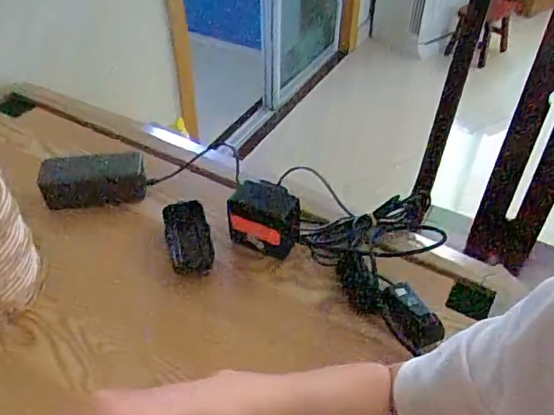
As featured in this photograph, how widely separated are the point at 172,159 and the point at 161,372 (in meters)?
0.341

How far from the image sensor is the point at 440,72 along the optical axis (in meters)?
0.939

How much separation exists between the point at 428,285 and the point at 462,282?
0.138 ft

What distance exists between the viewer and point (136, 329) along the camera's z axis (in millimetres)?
601

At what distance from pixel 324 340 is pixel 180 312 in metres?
0.165

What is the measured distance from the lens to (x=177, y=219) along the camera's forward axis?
68.9cm

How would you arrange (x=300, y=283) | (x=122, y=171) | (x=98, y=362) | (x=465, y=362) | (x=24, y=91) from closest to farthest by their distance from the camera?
1. (x=465, y=362)
2. (x=98, y=362)
3. (x=300, y=283)
4. (x=122, y=171)
5. (x=24, y=91)

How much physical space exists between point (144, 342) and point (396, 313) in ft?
0.915

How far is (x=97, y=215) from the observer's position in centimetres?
75.1

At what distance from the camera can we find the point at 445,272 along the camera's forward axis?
2.115 feet

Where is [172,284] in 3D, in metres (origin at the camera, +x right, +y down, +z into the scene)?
(-0.125, 0.091, 0.645)

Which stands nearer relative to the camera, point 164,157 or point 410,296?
point 410,296

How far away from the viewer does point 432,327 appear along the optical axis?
58.7 cm

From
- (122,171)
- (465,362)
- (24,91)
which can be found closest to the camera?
(465,362)

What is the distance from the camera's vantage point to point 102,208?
75.6 cm

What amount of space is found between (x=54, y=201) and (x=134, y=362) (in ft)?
0.921

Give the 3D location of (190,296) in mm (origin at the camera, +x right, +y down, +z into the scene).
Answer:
(-102, 104, 636)

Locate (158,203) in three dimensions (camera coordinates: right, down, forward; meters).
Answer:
(-0.166, -0.005, 0.759)

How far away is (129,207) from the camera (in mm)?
755

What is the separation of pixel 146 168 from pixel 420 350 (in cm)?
43.2

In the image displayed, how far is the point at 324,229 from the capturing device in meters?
0.671

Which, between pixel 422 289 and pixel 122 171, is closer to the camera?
pixel 422 289

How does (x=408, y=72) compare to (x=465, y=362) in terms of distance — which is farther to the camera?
(x=408, y=72)
